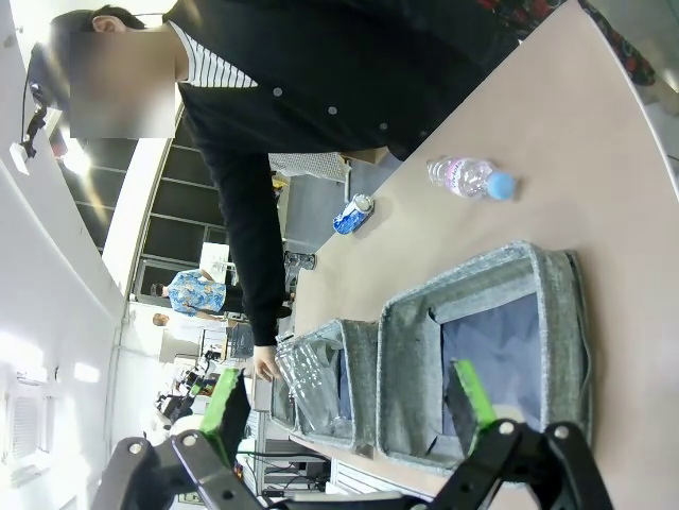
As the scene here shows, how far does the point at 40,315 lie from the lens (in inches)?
100.21

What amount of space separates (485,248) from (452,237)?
0.080m

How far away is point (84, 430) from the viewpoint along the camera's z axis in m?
3.440

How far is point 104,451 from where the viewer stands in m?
4.094

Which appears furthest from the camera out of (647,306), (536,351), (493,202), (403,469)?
(403,469)

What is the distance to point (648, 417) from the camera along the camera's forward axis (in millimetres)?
226

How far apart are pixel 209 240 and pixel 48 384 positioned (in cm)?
400.2

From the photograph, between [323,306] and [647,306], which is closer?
[647,306]

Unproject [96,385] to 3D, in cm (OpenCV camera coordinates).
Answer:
(-311.5, 156.4, 400.2)

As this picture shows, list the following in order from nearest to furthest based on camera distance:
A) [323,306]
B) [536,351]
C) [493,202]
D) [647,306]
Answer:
1. [647,306]
2. [536,351]
3. [493,202]
4. [323,306]

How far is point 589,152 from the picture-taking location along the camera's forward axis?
332 millimetres

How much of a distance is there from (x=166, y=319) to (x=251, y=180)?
16.032ft

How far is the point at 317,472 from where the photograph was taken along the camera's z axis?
2685mm

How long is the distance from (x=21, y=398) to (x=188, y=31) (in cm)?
309.3

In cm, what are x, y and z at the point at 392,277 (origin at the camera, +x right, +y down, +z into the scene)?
(9.7, 3.0, 71.6)

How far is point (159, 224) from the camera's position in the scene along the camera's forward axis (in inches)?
234.58

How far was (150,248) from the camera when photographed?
19.100ft

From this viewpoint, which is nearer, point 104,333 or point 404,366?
point 404,366

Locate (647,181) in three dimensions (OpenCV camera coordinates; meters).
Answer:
(0.281, -0.074, 0.264)

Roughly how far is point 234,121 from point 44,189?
288.0 centimetres

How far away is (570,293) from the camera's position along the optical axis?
29.9 centimetres

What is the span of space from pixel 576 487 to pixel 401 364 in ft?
1.565

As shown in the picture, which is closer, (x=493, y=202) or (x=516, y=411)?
(x=516, y=411)
